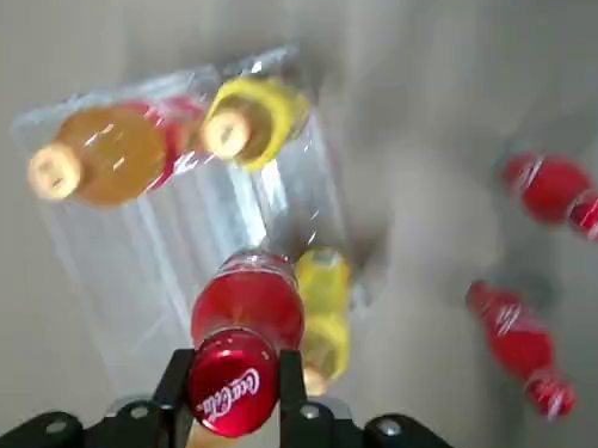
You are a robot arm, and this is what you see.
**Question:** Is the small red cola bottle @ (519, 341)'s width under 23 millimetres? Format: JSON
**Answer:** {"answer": false}

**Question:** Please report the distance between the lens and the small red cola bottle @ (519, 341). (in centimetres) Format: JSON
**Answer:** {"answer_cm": 41.8}

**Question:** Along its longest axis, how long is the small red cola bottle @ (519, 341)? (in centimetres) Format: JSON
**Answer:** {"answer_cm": 15.2}

